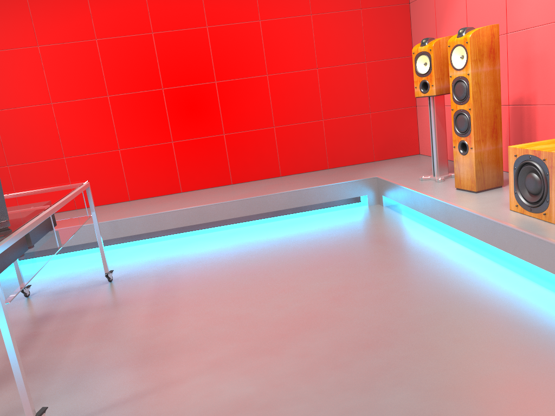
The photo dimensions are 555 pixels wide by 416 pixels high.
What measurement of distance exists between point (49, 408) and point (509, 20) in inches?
141

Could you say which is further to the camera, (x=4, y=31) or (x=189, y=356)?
(x=4, y=31)

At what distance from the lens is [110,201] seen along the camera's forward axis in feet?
15.2

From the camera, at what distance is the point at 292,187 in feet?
13.9

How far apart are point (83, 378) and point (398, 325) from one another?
1.36m

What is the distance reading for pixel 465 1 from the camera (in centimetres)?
381

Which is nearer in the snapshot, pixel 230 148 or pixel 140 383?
pixel 140 383

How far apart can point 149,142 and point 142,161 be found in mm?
190

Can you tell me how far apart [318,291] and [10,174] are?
10.9ft

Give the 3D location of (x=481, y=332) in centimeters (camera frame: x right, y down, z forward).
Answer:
(83, 51, 196)

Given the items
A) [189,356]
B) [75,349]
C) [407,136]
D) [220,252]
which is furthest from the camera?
[407,136]

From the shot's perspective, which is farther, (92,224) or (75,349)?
(92,224)

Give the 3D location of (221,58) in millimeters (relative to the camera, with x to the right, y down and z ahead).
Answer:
(-529, -1407, 4530)

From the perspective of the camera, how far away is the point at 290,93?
471 centimetres

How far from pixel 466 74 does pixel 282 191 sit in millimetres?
1714

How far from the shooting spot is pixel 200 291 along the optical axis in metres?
2.81

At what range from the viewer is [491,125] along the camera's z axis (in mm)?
3100

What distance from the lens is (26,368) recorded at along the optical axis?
7.13 ft

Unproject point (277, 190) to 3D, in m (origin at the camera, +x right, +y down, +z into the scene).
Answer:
(0.00, -0.15, 4.18)

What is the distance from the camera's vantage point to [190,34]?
445 cm

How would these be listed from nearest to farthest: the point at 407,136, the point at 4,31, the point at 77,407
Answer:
1. the point at 77,407
2. the point at 4,31
3. the point at 407,136

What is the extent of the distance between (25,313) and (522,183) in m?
2.91

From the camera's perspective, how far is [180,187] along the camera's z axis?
471 centimetres
